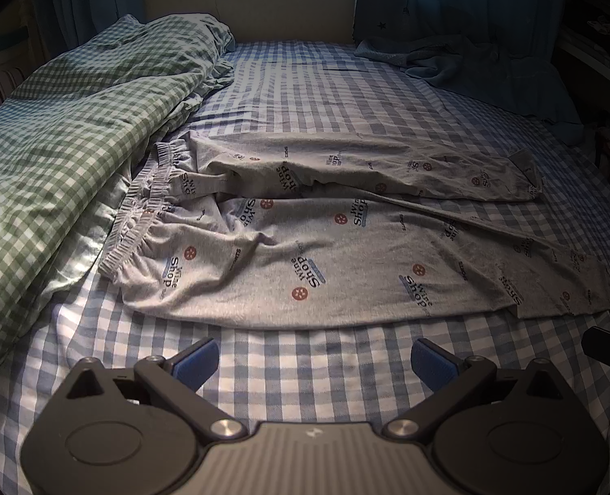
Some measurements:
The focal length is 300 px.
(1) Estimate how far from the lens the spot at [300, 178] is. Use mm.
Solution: 388 mm.
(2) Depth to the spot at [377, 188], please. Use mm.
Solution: 413 mm.
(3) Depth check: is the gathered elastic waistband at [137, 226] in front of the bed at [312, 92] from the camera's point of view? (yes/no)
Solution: Yes.
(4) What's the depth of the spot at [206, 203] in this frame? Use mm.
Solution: 370 mm.
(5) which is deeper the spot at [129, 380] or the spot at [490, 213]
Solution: The spot at [490, 213].
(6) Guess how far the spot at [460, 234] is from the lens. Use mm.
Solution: 377 mm.
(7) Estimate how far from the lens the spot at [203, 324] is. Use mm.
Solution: 286 mm.
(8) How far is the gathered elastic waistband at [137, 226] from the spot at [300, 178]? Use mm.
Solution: 222 mm.
